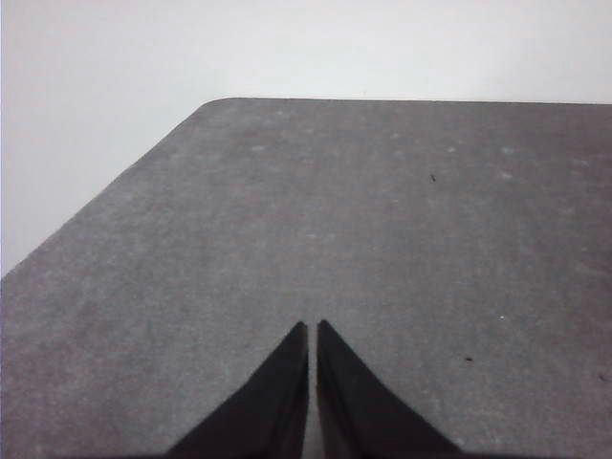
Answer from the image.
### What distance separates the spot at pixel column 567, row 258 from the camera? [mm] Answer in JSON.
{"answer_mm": 343}

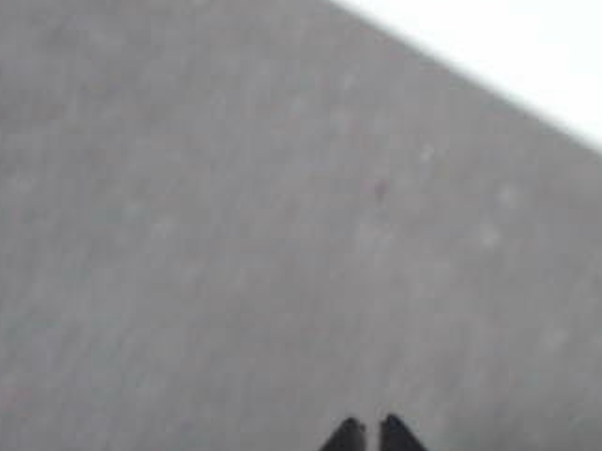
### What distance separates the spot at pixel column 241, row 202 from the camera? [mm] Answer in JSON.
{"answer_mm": 416}

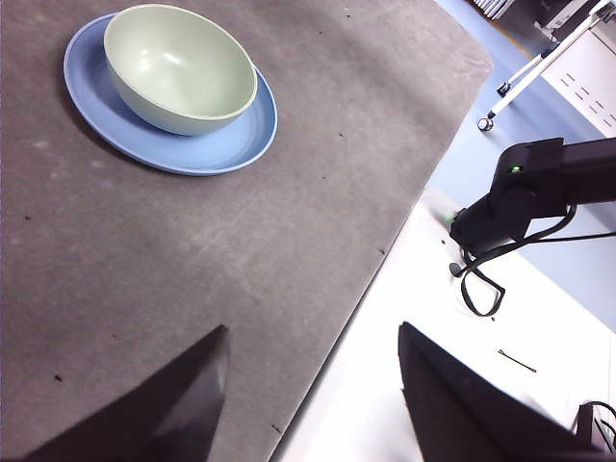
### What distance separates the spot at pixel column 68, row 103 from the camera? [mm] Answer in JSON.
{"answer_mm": 390}

